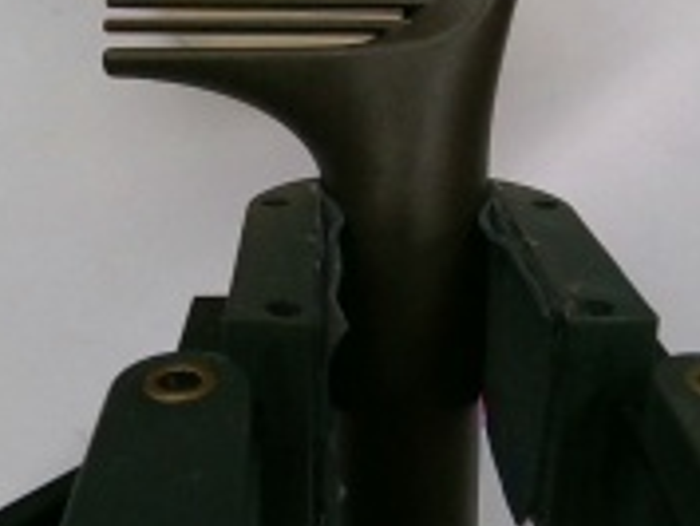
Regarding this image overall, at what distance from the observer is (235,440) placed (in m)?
0.07

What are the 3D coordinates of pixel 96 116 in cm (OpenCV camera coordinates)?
(-6.9, -4.0, 23.4)

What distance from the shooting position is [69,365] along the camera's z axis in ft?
0.63

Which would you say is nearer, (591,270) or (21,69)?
(591,270)

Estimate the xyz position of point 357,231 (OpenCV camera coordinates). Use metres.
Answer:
(0.001, -0.004, 0.097)

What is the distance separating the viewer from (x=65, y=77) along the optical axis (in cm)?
24.2

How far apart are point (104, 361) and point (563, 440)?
0.14 m

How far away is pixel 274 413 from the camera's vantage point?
7.7 centimetres

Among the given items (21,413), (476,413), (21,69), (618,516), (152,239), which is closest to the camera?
(618,516)

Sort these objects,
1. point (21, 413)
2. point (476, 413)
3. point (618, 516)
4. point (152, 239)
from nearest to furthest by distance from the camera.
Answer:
point (618, 516) → point (476, 413) → point (21, 413) → point (152, 239)

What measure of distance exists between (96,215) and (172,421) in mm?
158

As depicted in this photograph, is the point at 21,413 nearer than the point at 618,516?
No

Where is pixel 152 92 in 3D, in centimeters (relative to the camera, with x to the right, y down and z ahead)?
(-5.5, -4.7, 23.9)

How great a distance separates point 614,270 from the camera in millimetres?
86

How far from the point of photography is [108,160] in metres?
0.23

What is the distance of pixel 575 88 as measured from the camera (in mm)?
239

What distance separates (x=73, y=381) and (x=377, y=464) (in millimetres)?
116

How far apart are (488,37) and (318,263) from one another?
0.03 meters

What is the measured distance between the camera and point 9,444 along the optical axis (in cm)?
18.3

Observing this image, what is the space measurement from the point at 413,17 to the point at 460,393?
43 millimetres

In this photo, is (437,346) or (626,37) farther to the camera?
(626,37)

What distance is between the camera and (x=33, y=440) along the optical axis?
0.603ft
